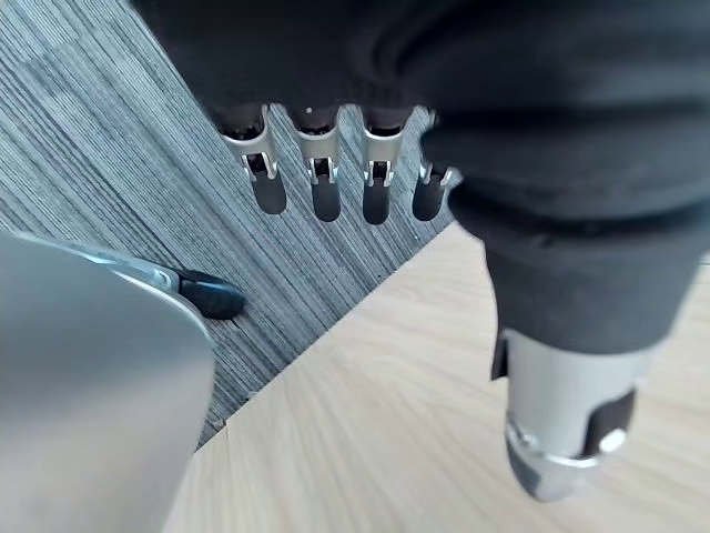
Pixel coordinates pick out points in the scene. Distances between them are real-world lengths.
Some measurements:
- range pixel (312, 120) to pixel (213, 59): 61 millimetres.
- pixel (312, 120) depth: 121 millimetres.
- farther from viewpoint pixel (409, 456) vs pixel (127, 389): Pixel (409, 456).
- depth reading for pixel (201, 207): 557 millimetres.
